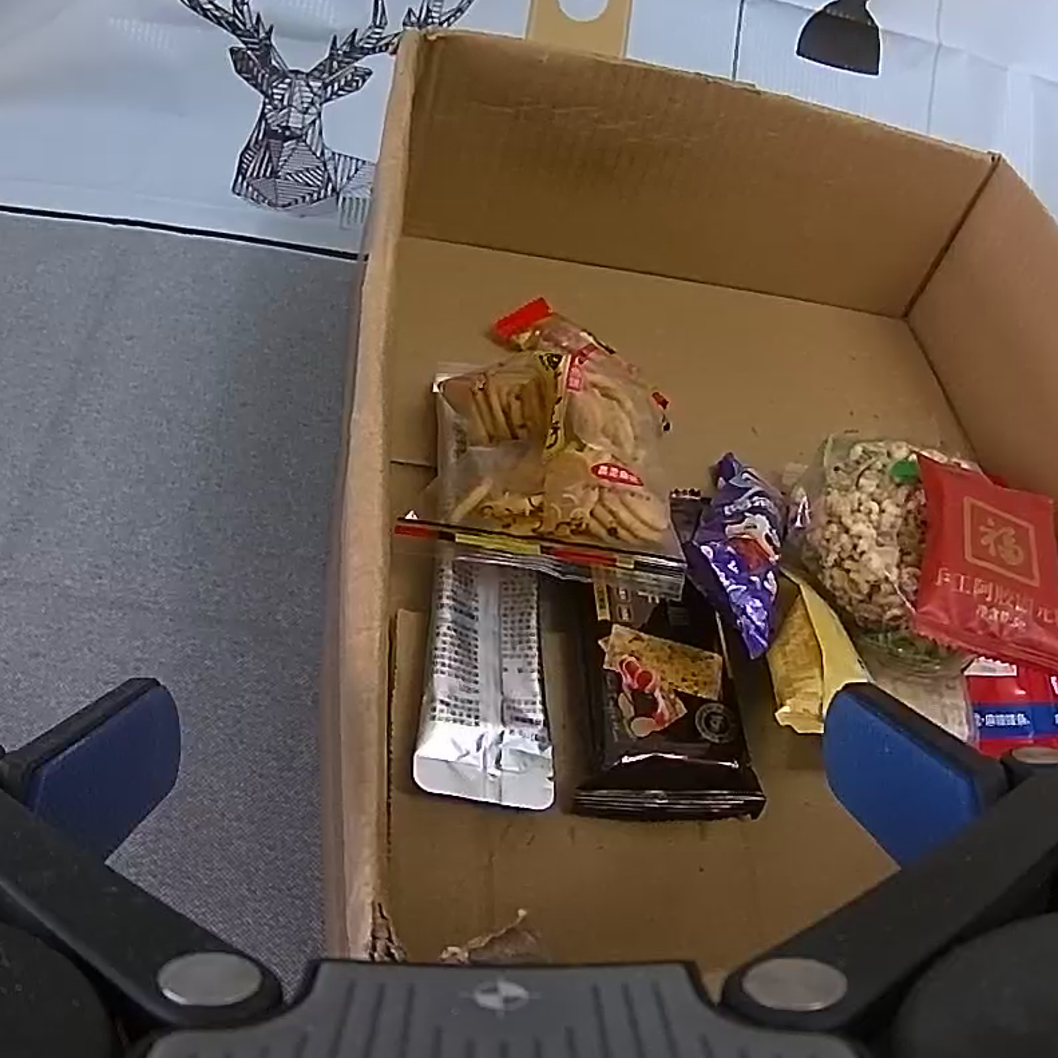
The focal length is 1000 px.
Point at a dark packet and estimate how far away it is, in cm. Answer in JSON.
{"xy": [665, 725], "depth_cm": 27.0}
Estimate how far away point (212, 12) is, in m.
0.505
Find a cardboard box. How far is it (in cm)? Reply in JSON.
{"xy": [805, 272], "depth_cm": 45.9}
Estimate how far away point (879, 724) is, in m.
0.119
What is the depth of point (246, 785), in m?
0.282
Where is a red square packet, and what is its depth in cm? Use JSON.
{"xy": [991, 574], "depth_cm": 27.7}
